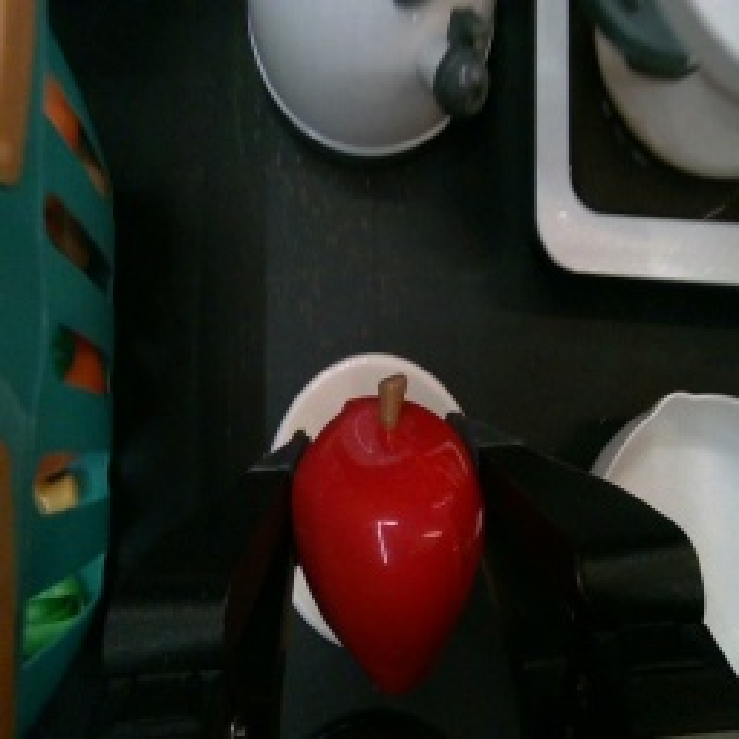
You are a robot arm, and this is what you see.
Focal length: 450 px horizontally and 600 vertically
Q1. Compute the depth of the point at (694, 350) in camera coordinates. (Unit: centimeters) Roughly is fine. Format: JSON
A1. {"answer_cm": 22}

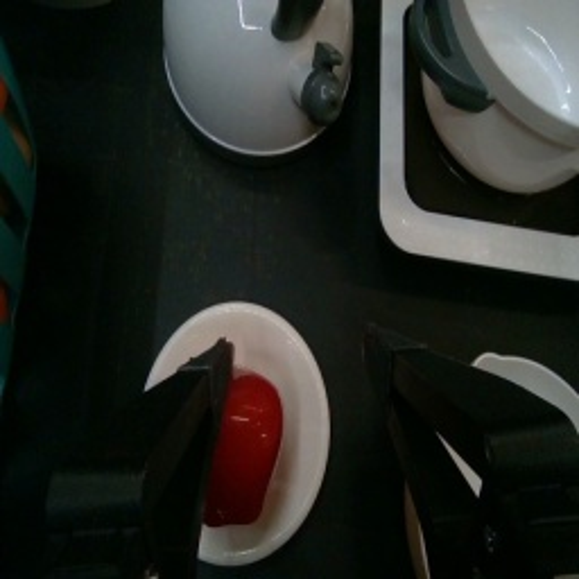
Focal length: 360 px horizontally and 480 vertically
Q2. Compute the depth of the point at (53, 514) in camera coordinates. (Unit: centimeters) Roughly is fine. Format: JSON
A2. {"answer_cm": 7}

